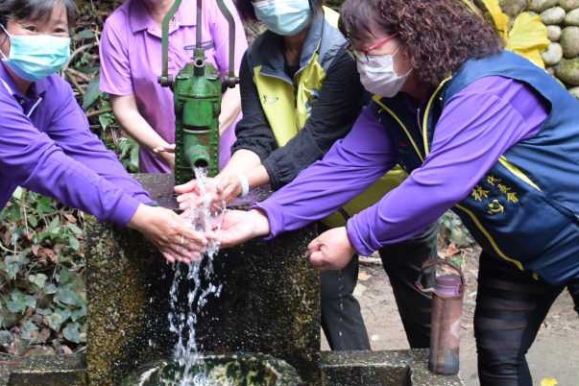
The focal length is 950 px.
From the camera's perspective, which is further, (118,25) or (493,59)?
(118,25)

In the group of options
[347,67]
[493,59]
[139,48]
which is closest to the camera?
[493,59]

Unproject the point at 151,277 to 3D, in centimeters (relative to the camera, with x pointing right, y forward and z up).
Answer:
(-34, 237, -21)

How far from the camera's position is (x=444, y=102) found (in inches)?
86.7

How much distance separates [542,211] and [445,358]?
45 centimetres

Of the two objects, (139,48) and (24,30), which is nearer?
(24,30)

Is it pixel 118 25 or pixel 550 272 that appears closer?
pixel 550 272

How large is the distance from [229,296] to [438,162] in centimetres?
65

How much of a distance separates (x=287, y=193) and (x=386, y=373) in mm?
553

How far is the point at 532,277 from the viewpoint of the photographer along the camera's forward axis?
2529 millimetres

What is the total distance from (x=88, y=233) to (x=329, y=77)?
0.83 metres

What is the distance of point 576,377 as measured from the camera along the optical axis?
387cm

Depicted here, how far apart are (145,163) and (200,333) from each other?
1.20 m

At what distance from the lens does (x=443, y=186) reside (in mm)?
2132

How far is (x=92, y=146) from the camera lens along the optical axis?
272cm

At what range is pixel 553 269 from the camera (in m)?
2.38

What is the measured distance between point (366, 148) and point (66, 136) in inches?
33.7

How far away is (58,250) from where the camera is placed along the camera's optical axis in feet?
14.5

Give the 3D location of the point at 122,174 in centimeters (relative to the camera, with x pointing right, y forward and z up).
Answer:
(-45, 256, 5)

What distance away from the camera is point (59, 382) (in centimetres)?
241

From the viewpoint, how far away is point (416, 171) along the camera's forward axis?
2164 millimetres

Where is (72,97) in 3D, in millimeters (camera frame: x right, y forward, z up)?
(-633, 2749, 278)

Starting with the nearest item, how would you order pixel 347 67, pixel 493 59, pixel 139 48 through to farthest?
pixel 493 59 < pixel 347 67 < pixel 139 48
